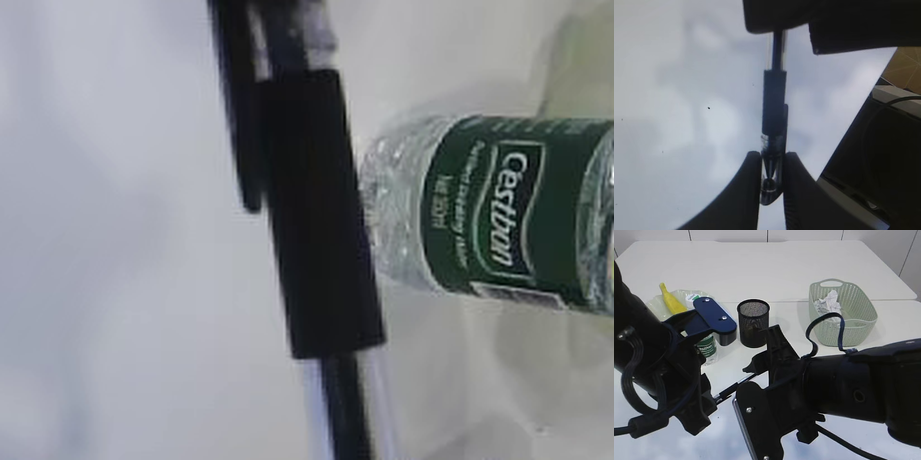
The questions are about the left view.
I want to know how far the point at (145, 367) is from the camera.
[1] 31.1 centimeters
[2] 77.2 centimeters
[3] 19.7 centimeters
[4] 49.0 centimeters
1

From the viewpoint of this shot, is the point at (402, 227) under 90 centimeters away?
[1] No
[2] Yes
2

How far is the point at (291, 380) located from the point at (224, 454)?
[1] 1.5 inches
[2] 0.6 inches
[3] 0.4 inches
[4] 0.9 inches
1

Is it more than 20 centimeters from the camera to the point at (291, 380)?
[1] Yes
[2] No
1

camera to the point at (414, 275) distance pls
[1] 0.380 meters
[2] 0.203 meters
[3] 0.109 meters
1

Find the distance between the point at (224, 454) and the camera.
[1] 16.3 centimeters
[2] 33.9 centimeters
2

